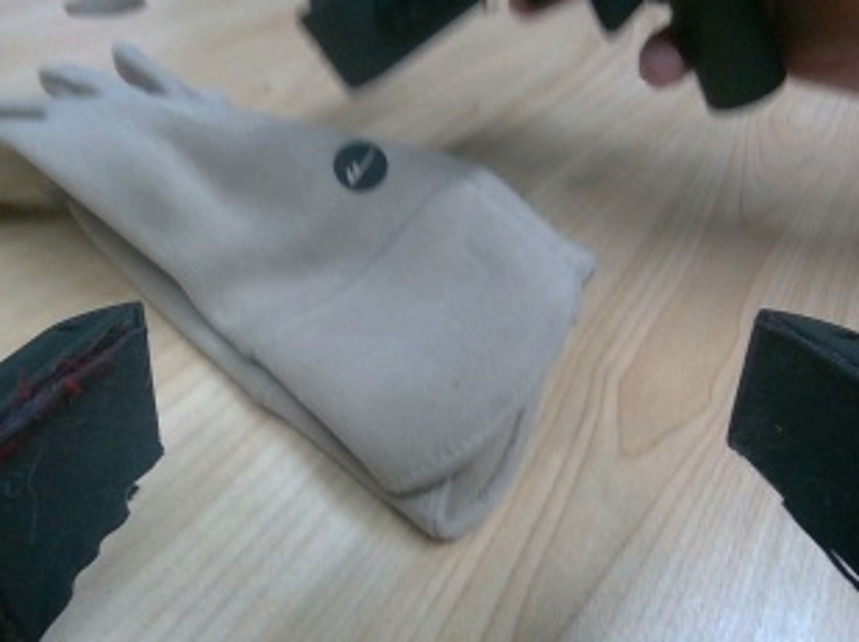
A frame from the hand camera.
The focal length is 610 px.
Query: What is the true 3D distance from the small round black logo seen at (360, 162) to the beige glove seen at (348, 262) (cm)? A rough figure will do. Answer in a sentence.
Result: Measured point to point, the small round black logo seen at (360, 162) and the beige glove seen at (348, 262) are 3 centimeters apart.
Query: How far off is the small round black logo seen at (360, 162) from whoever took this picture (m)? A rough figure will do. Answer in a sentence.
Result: Relative to the camera, the small round black logo seen at (360, 162) sits at a depth of 0.17 meters.
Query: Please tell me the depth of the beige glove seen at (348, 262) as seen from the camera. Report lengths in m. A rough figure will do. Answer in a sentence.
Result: Measured from the camera, the beige glove seen at (348, 262) is 0.17 meters away.
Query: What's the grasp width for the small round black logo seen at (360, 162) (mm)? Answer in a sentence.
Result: In reality, the small round black logo seen at (360, 162) is 15 millimeters wide.
